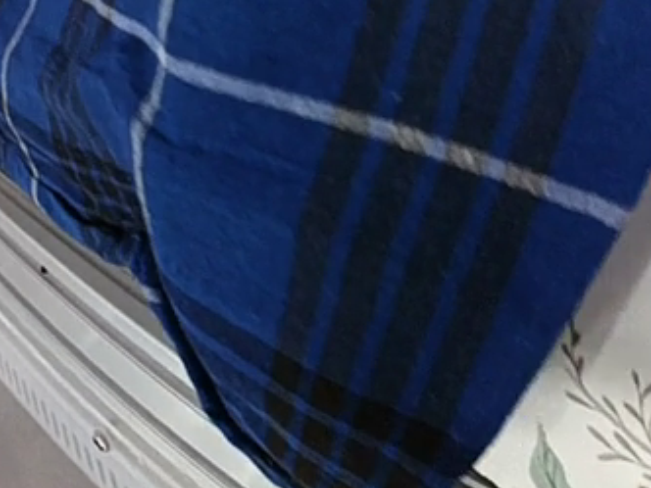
Q1. Please tell me the depth of the spot at column 293, row 441 as seen from the camera. Give it in m. Reply in plain English.
A1. 0.126 m or so.

Q2. Can you tell if the spot at column 385, row 234 is more than 0.06 m away from the camera?
A2. Yes

Q3. I'd like the distance from the camera to the spot at column 457, row 287. Give it in m. Reply in plain English.
A3. I'd estimate 0.102 m.

Q4. Which one is less deep in the scene, the spot at column 595, row 328 or the spot at column 250, row 465? Reply in plain English.
A4. That's the spot at column 595, row 328.

Q5. Along the viewing direction, how far away is the spot at column 528, row 77 in m? Reply in plain English.
A5. That's 0.089 m.

Q6. depth from camera for the spot at column 542, row 304
Give it in m. Reply in plain English.
A6. It's about 0.097 m away.

